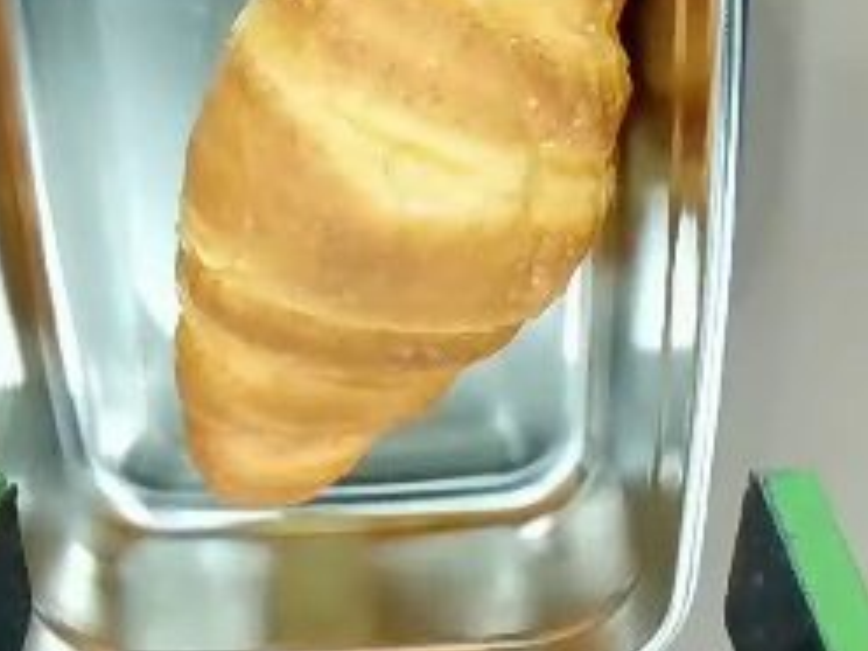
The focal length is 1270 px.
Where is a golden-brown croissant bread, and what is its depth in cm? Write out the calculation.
Position in the image: (397, 169)
Edge pixels: (229, 51), (608, 206)
Apparent size = √((608 − 229)² + (206 − 51)²) = 409 px
Real size ≈ 6.4 cm
Distance from the camera = focal length × real size ÷ apparent size = 1270 × 6.4 ÷ 409 = 19.9 cm
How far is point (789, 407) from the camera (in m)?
0.259
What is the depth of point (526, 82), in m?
0.185
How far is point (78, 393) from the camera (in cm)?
24.5
